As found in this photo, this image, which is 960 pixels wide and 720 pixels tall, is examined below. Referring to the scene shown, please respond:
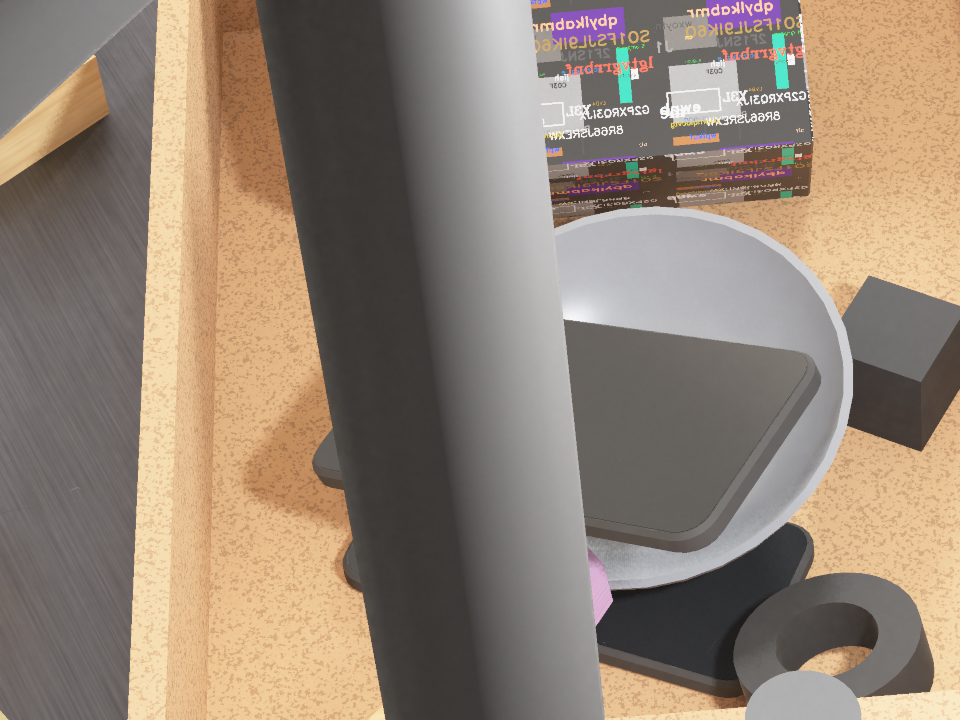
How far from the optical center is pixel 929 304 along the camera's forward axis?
116.8 cm

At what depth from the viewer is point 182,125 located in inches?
47.37

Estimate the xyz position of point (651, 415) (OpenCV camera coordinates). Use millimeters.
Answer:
(51, 17, 1075)

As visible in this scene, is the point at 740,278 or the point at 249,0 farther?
the point at 249,0

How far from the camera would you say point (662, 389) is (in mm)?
1082

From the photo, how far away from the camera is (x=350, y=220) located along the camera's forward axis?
0.567 m

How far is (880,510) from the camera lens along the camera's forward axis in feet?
3.800

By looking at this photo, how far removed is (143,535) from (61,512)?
11.4 cm

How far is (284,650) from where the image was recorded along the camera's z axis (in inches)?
45.04

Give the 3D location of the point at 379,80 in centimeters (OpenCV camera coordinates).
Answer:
(-1.5, -4.2, 54.1)

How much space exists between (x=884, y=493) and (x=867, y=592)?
73 mm

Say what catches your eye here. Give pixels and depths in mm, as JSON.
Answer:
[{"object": "cube", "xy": [901, 361], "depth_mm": 1153}]

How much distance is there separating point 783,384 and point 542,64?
0.191 m

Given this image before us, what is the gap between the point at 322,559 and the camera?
116.7 cm

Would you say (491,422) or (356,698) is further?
(356,698)

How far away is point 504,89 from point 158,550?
21.60 inches

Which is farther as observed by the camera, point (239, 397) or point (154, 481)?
point (239, 397)

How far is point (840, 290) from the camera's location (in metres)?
1.223
